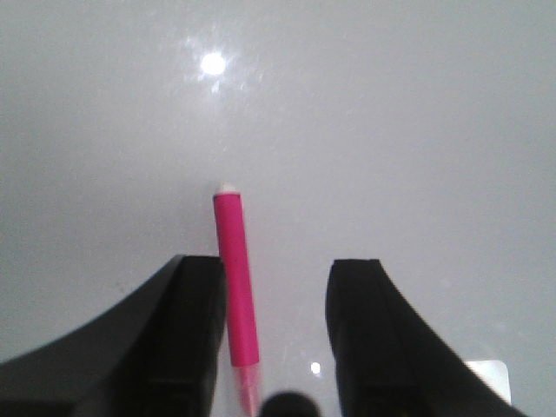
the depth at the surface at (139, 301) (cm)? The range from the camera to the surface at (139, 301) is 8.8 centimetres.
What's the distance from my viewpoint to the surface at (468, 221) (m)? The depth of the surface at (468, 221) is 0.251 metres.
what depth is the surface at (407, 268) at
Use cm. The surface at (407, 268) appears at a camera distance of 24.5 centimetres.
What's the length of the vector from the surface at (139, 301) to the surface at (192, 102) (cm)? Taking depth into account, the surface at (139, 301) and the surface at (192, 102) are 19.0 centimetres apart.
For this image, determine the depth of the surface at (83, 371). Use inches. The z-distance from the camera to the surface at (83, 371) is 2.5 inches.
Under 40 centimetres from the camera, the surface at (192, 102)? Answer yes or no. yes
